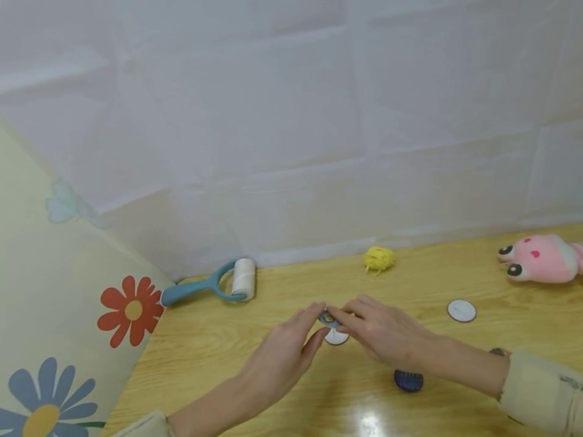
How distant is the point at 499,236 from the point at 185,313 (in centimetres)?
72.3

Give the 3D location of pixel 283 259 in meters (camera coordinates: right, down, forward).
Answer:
(-0.017, 0.109, 0.718)

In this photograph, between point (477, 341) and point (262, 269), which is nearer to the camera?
point (477, 341)

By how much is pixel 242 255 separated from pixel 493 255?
569mm

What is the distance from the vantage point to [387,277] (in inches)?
23.91

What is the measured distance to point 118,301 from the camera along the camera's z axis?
602 mm

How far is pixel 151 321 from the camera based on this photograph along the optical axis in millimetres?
667

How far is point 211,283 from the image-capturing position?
666 mm

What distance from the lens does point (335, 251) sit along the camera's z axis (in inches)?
26.95

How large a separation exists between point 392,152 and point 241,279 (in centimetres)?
42.7

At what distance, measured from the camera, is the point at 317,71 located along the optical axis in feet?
1.454

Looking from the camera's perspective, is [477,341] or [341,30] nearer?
[341,30]

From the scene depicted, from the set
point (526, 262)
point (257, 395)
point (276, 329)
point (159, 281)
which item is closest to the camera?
point (257, 395)

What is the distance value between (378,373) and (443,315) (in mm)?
167

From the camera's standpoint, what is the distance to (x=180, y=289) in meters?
0.691

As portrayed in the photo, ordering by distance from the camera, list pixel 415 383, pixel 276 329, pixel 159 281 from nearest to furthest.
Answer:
pixel 276 329 → pixel 415 383 → pixel 159 281

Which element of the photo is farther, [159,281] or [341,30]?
[159,281]

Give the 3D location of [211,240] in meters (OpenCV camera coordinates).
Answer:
(-0.176, 0.055, 0.701)

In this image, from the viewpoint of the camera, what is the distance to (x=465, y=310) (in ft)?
1.629

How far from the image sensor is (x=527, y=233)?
0.594 metres

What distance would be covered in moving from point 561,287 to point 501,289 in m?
0.101

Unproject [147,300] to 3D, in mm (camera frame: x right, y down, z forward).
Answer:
(-291, 186, 665)

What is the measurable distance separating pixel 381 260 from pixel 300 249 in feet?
0.628
